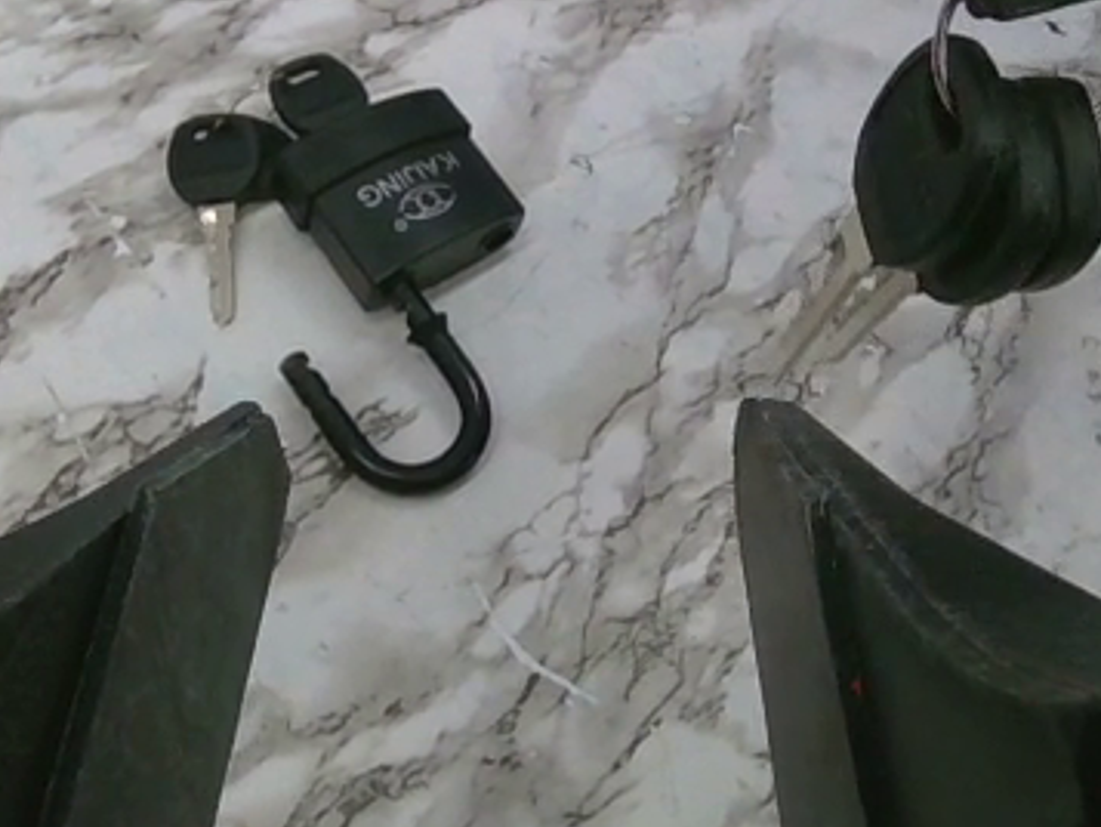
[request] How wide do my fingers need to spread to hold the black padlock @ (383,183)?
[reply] The black padlock @ (383,183): about 57 mm.
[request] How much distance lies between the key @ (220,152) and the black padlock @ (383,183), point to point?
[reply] It's about 51 mm.
